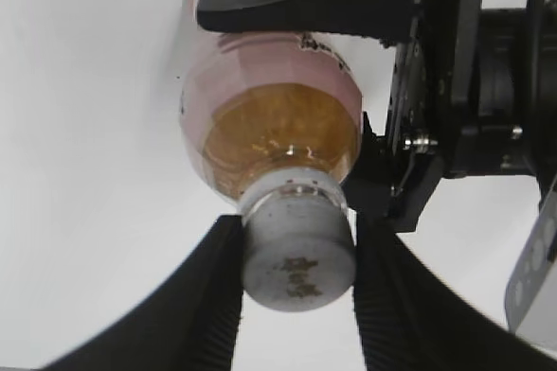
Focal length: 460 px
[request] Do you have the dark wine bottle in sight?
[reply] No.
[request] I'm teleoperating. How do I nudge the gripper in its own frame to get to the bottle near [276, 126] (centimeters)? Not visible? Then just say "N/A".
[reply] 0.6 centimetres to the left, 2.6 centimetres up and 2.4 centimetres forward.
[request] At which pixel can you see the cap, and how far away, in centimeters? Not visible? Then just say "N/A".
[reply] [298, 268], 10.7 centimetres
